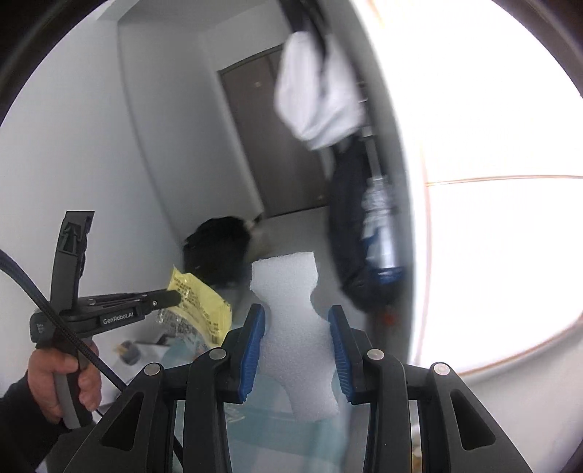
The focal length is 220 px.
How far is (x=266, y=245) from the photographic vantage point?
1.909 meters

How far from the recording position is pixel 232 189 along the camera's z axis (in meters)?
2.213

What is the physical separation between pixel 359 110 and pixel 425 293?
1.183 ft

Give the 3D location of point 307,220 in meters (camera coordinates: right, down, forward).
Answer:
(0.108, -0.327, 2.262)

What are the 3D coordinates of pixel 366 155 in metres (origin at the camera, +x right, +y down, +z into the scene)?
(0.152, -0.215, 0.445)

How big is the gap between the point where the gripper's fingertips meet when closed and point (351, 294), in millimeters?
468

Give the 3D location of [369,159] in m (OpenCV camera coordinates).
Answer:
(0.157, -0.203, 0.440)

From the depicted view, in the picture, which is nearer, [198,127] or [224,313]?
[224,313]

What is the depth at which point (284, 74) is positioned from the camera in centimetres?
40.2

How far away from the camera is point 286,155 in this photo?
2.373m

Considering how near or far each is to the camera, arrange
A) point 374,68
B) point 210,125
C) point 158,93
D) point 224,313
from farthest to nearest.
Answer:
point 210,125, point 158,93, point 374,68, point 224,313

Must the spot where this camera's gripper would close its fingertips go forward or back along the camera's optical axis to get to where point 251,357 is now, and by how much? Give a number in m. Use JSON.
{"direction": "back", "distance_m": 0.050}

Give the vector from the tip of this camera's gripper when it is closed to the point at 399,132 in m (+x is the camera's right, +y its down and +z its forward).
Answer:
(0.132, -0.192, 0.110)

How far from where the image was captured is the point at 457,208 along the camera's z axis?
259mm

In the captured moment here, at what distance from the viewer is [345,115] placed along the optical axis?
367 mm

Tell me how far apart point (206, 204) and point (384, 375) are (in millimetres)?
1948

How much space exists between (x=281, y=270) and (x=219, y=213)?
6.526ft

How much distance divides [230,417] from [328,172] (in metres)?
2.443

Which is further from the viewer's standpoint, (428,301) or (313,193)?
(313,193)

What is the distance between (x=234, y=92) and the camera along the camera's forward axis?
2056 millimetres

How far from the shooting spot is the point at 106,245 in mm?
872

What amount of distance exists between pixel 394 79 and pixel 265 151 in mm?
2434

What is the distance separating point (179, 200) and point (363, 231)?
57.89 inches

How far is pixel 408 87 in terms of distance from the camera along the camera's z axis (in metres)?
0.198

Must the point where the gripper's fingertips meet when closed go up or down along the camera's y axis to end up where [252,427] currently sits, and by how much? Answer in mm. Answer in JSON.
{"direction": "down", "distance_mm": 250}

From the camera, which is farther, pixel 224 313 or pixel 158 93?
pixel 158 93

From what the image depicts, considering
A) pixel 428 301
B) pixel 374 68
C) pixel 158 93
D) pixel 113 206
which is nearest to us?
pixel 374 68
